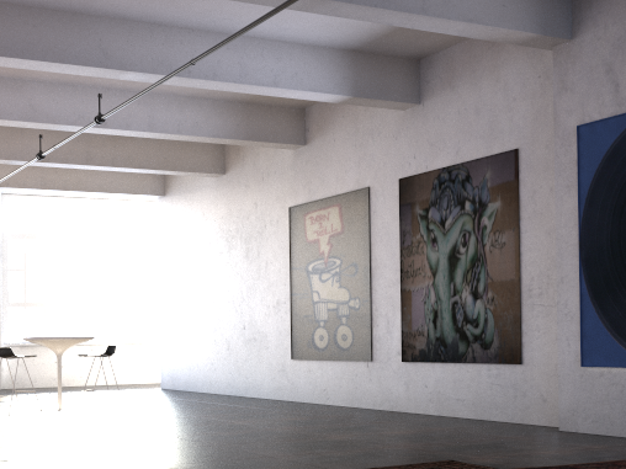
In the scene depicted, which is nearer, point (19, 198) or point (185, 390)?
point (185, 390)

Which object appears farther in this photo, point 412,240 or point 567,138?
point 412,240

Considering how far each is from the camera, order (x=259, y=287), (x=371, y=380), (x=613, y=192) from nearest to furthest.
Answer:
(x=613, y=192)
(x=371, y=380)
(x=259, y=287)

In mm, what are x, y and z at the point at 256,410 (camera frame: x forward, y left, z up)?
(13310, 683, -2151)

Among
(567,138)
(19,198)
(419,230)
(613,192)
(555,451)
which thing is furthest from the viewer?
(19,198)

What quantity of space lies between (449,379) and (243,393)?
18.7 ft

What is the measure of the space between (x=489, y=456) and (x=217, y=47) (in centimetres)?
403

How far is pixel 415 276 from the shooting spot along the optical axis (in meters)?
12.3

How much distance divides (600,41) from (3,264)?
1510 cm

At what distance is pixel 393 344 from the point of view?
12.7 meters

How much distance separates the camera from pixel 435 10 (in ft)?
29.6

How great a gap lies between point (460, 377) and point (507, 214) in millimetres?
1861

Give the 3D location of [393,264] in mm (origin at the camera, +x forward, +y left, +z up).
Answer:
(12733, -943, -345)

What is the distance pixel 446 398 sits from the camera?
38.1 feet

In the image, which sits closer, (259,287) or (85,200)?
(259,287)

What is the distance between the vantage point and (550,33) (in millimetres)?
9538

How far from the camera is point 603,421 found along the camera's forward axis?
904 cm

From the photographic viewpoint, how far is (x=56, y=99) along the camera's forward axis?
1350 cm

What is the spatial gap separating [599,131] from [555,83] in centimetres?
80

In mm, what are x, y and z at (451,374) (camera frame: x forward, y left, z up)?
(11551, -1484, -1501)

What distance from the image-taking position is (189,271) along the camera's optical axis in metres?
18.9

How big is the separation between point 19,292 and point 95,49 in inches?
470

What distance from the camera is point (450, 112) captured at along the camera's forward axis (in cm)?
1177
